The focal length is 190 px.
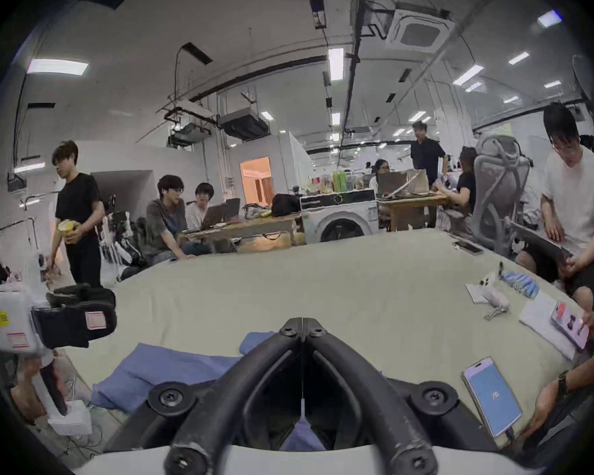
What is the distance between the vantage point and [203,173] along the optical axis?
5873 millimetres

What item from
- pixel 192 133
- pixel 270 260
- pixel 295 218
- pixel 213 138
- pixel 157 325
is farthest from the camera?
pixel 213 138

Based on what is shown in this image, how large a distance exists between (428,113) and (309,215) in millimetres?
7178

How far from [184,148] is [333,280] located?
22.868 ft

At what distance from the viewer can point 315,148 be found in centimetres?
753.0

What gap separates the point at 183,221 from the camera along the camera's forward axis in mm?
1644

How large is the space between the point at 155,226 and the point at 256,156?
18.153 ft

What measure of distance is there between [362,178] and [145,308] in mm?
1649

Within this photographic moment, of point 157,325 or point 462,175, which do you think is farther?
point 462,175

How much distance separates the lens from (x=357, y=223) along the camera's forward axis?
1.417 metres

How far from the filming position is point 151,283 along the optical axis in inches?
31.76

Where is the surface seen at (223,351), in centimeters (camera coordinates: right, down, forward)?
(-16.7, 25.8, 36.1)

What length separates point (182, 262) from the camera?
120.2cm

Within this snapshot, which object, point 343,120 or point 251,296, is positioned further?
point 343,120

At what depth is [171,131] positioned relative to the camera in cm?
444.3

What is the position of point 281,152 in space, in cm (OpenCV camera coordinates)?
(-53.3, -288.4, 605.9)

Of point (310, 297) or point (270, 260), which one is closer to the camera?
point (310, 297)

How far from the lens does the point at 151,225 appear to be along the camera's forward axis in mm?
1354

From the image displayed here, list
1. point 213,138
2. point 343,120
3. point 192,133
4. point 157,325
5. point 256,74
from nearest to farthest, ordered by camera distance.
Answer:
point 157,325 → point 256,74 → point 192,133 → point 213,138 → point 343,120

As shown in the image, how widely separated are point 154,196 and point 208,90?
3003 millimetres

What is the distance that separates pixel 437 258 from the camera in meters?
0.621

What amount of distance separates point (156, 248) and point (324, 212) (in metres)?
1.553

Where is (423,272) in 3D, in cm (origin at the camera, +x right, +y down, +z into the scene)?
(43.0, 12.1, 54.7)
